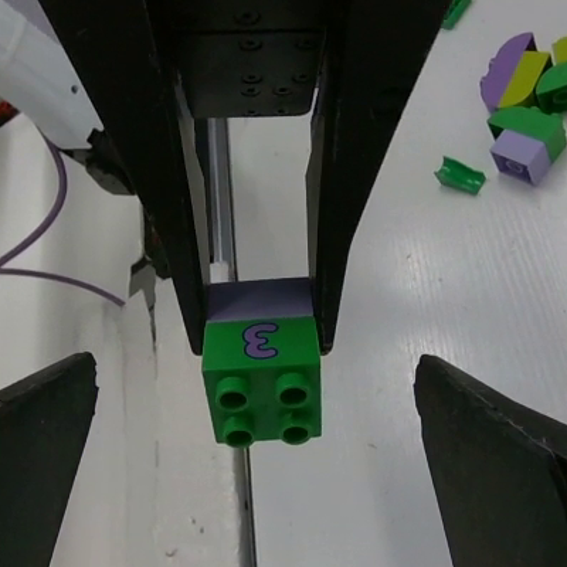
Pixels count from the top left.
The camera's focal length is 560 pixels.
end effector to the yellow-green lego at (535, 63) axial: 303 mm
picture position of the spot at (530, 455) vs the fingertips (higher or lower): lower
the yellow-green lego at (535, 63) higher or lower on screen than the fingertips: higher
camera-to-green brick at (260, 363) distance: 146 mm
